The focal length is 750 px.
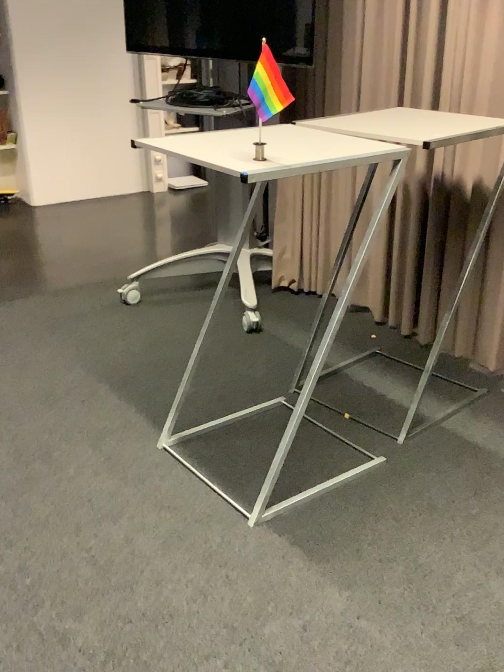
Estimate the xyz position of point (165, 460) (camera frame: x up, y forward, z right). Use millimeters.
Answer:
(-444, 2689, -308)

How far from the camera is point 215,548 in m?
2.25

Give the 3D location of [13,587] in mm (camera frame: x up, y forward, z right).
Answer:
(-700, 2102, -664)

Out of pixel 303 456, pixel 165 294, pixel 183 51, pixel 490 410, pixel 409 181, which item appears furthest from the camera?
pixel 165 294

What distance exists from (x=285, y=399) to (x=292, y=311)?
1.27 meters

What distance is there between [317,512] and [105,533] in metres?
0.67

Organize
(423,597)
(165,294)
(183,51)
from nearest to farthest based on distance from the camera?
(423,597)
(183,51)
(165,294)

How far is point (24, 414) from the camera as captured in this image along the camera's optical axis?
299cm

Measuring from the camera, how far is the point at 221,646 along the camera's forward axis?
1.88 m

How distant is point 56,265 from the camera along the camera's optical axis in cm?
472

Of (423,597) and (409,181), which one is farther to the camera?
(409,181)

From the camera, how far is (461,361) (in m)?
3.32

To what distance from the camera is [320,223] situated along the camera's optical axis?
3.98 meters

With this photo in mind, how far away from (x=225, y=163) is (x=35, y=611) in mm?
1310

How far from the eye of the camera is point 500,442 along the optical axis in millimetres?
2786

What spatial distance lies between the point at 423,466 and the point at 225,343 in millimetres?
1293

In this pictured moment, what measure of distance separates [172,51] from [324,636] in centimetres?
289

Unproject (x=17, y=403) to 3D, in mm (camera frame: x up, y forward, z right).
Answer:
(-274, 3070, -947)

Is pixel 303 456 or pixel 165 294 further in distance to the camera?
pixel 165 294

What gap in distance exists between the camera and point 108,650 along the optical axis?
188cm

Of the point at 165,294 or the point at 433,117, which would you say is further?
the point at 165,294

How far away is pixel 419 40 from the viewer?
3216mm

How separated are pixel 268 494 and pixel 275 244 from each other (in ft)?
6.77
